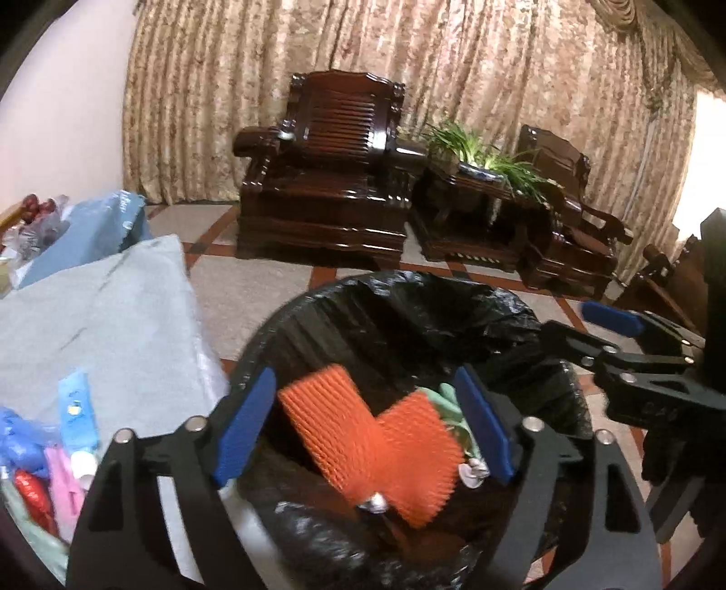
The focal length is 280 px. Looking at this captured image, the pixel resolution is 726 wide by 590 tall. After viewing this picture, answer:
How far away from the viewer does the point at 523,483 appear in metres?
0.049

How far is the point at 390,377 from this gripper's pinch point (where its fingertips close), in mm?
235

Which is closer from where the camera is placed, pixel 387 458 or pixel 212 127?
pixel 387 458

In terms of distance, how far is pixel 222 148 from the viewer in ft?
5.387

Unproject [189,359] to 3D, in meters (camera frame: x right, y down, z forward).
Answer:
(-0.150, 0.052, 0.200)

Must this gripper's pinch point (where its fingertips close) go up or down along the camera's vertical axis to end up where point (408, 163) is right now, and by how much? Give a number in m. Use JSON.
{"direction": "up", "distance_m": 0.583}

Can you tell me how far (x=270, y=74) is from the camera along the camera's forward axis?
4.391ft

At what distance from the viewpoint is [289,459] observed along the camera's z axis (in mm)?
171

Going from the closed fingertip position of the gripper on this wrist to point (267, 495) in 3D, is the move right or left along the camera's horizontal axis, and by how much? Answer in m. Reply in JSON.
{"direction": "left", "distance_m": 0.056}

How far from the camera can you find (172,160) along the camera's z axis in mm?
1590

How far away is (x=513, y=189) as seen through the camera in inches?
51.75

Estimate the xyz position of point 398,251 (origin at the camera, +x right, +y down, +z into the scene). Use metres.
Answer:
(0.152, -0.215, 1.261)

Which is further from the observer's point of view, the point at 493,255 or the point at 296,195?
the point at 493,255

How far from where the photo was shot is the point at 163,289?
272mm

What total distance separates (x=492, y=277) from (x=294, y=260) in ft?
3.585

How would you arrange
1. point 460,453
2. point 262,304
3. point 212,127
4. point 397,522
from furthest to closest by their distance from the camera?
point 212,127 > point 262,304 > point 460,453 > point 397,522

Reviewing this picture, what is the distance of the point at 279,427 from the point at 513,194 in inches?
61.28

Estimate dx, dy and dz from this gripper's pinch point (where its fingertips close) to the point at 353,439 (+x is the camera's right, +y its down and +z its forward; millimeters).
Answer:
(-10, 79, 76)

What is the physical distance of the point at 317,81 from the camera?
130.3 centimetres

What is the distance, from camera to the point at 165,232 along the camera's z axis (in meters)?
1.405

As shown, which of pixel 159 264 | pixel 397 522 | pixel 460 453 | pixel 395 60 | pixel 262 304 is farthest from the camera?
pixel 395 60

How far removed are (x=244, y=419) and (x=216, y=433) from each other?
13 mm

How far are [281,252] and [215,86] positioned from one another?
1430 millimetres

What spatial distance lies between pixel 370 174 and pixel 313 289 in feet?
4.793

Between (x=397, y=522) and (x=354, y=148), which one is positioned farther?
(x=354, y=148)

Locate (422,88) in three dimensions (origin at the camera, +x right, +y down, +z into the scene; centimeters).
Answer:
(37.5, -138.5, 143.4)

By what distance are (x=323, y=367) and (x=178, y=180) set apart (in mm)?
2243
